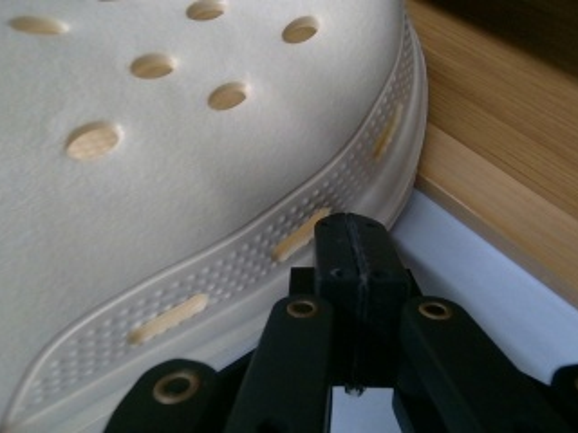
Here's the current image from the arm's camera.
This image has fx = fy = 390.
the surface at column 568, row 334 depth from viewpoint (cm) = 11.2
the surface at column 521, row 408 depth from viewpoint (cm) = 4.7
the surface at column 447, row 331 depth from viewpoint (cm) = 6.3
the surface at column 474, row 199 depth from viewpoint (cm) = 12.8
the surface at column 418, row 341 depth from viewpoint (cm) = 6.3
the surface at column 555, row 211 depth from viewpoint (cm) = 12.2
